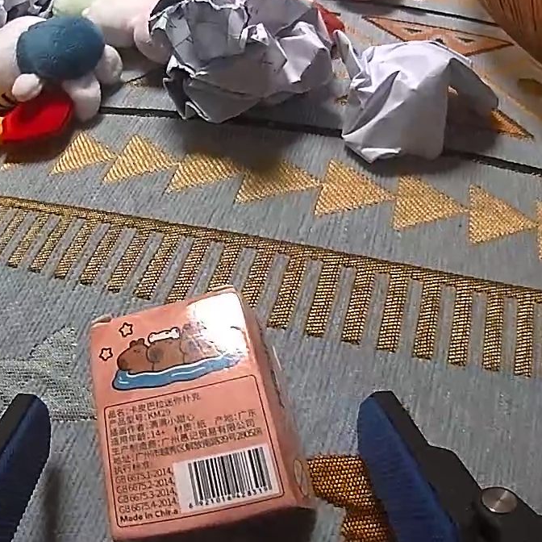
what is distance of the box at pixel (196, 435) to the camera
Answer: 104 mm
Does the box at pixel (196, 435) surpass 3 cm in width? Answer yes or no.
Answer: Yes
